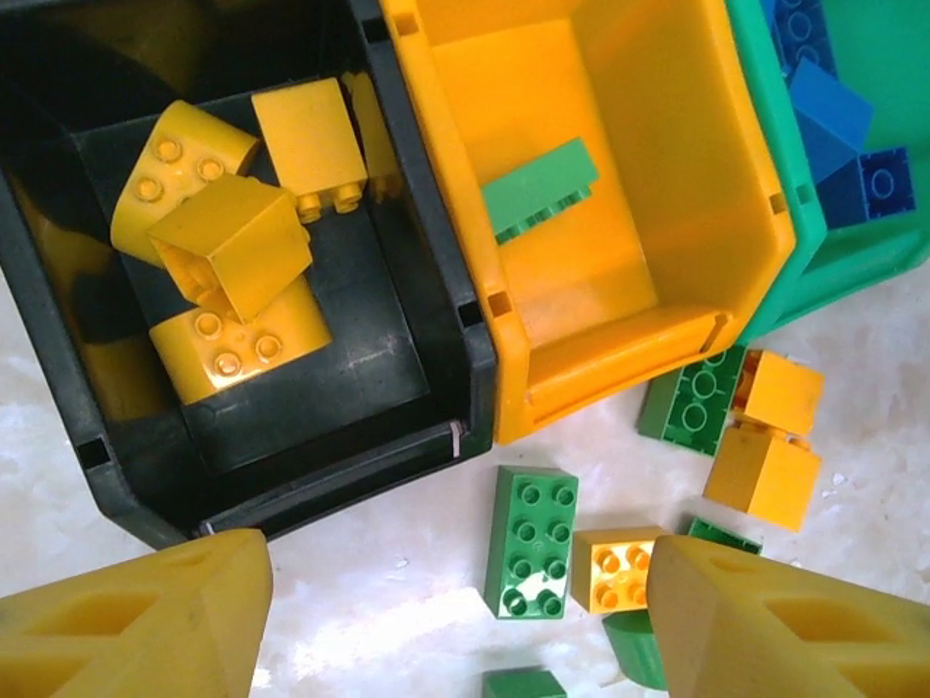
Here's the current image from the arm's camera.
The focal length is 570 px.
1. An arrow drawn on the photo from the green brick at pixel (534, 500) to the blue lego at pixel (874, 188) points which way horizontally, right or left? Return JSON.
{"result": "right"}
2. If the image were wrongly displayed as its mirror image, which way would one look from the blue brick at pixel (799, 32) to find the green brick at pixel (534, 500), right or left? Return JSON.
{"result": "right"}
3. Which of the green brick at pixel (534, 500) or the blue lego at pixel (874, 188) sits with a smaller gap to the image's lower border? Return JSON.
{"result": "the green brick"}
4. After rotating the image 180 degrees, would the blue lego at pixel (874, 188) be shown higher than the blue brick at pixel (799, 32)? Return JSON.
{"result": "yes"}
